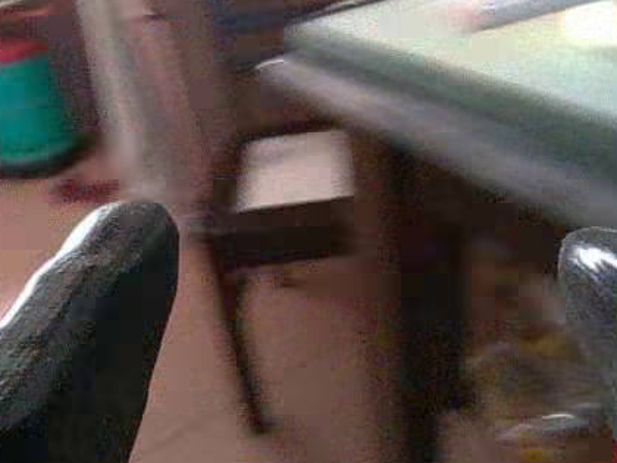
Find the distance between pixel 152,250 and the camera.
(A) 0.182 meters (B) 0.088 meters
B
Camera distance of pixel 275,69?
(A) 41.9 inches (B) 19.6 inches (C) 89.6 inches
B
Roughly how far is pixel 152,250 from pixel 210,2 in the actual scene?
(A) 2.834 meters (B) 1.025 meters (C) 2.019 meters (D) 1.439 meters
B
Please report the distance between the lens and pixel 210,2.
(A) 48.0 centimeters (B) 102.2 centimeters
B
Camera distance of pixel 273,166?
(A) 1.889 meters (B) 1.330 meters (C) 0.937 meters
C
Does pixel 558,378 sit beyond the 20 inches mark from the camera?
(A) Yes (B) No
A
